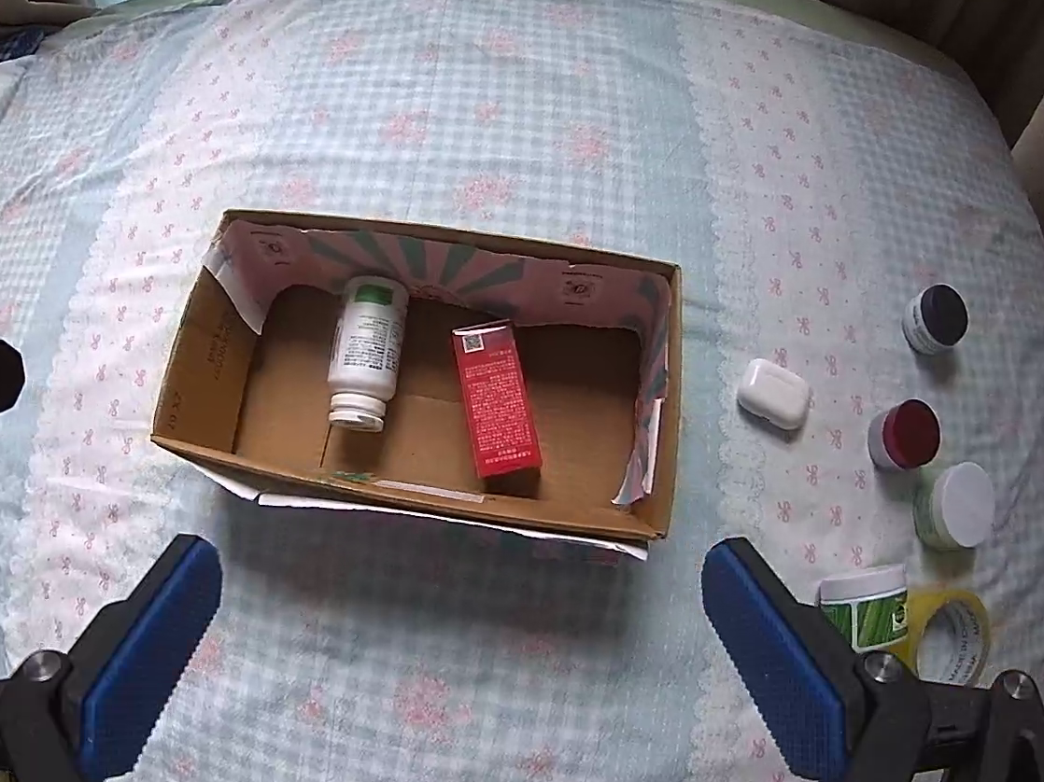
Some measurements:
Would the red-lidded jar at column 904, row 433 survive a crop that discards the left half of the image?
yes

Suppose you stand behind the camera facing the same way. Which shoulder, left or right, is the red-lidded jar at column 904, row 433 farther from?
left

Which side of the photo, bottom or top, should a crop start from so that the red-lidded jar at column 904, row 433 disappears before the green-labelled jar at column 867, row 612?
top

